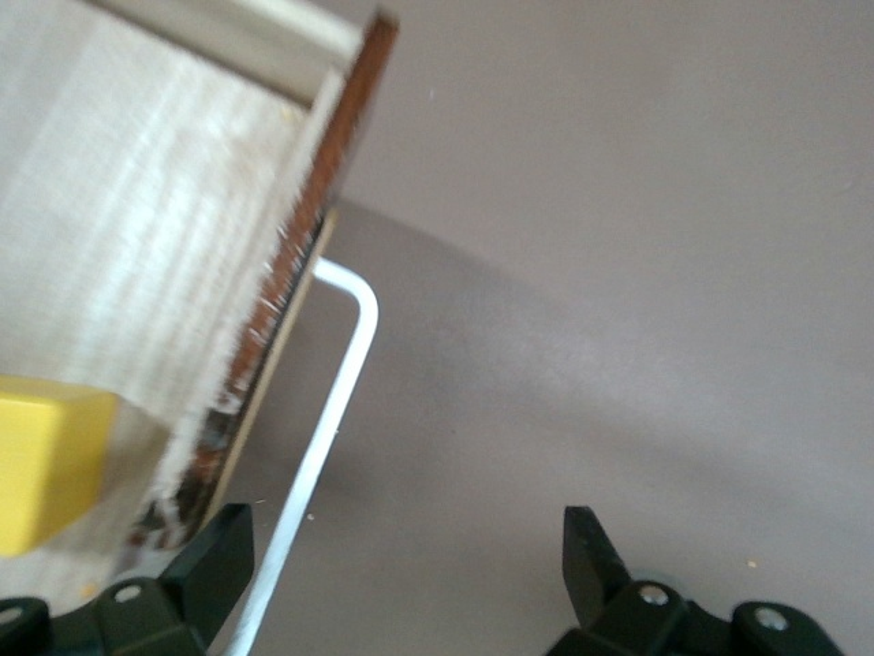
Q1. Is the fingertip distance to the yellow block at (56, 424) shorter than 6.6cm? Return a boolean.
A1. False

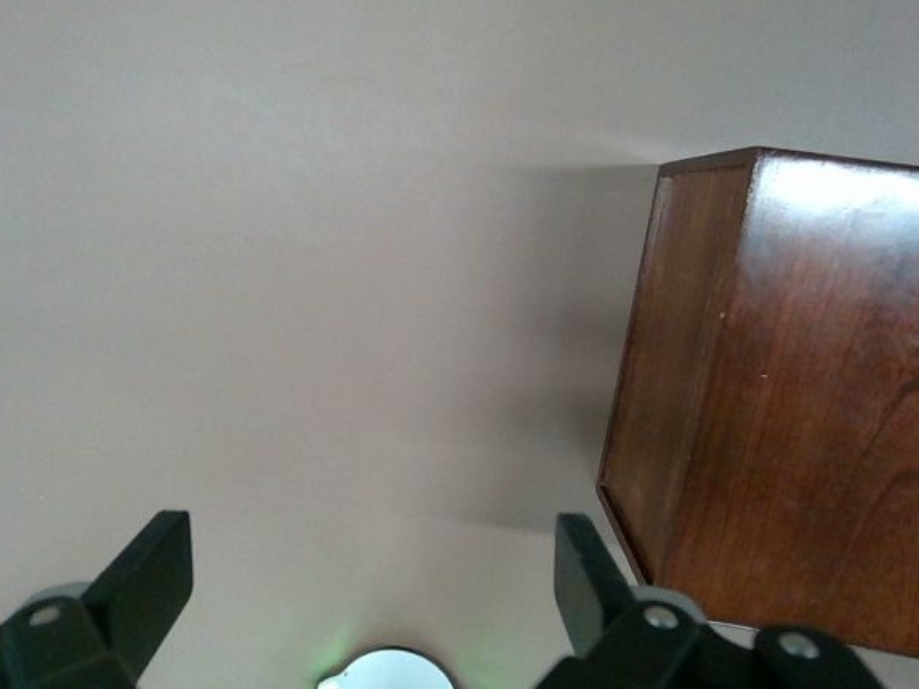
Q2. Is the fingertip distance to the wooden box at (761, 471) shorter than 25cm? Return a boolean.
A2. False

